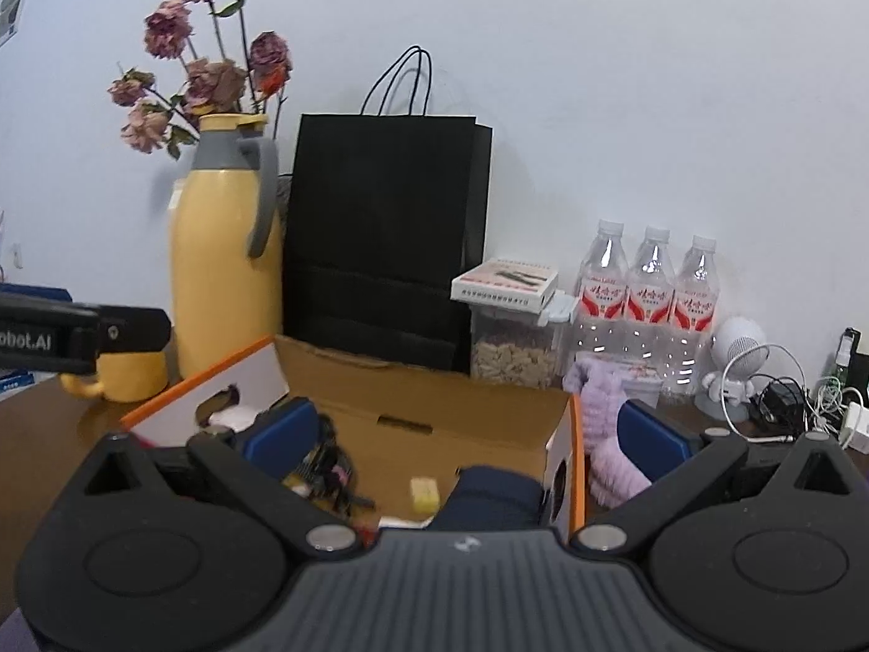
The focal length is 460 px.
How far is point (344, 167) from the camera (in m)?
0.552
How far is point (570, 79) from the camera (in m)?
0.555
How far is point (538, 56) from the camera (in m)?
0.557
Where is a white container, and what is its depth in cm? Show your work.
Location: (517, 348)
Edges: (472, 339), (565, 339)
Span in pixels = 565 - 472 = 93 px
Actual span ≈ 10.7 cm
Distance from the camera = focal length × actual span / span in pixels = 460 × 10.7 / 93 = 52.9 cm
